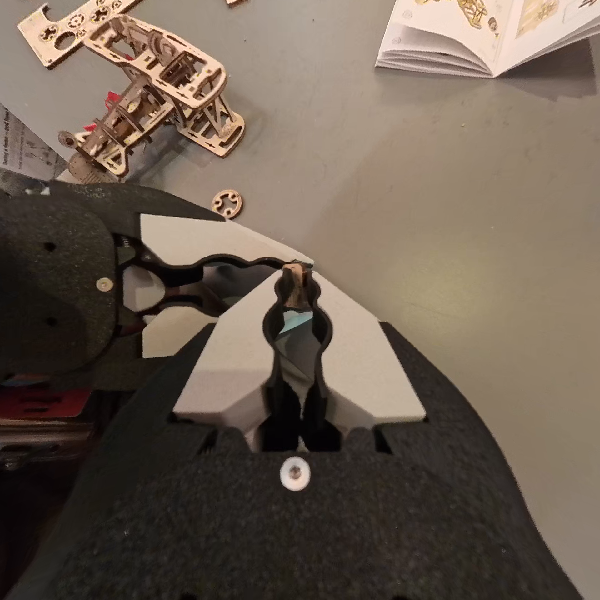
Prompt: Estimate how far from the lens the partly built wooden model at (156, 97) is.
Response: Around 196 mm.

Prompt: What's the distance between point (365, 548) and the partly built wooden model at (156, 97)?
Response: Approximately 279 mm.

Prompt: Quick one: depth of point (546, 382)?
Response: Estimated at 147 mm.

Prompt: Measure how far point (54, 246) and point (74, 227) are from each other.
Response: My estimate is 11 mm.

